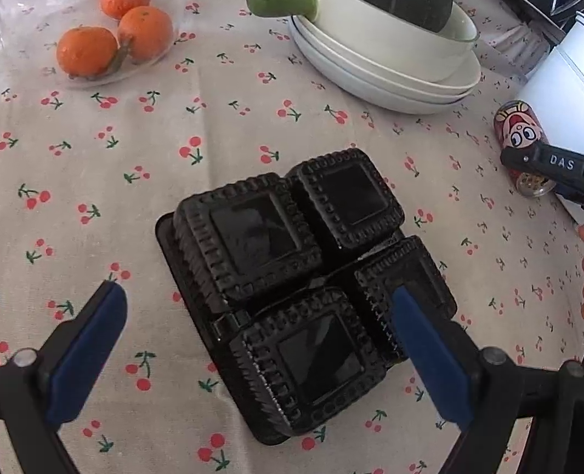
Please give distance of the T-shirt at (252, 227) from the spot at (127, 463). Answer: Not in view
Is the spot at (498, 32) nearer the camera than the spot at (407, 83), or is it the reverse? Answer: The spot at (407, 83)
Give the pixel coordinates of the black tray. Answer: (300, 282)
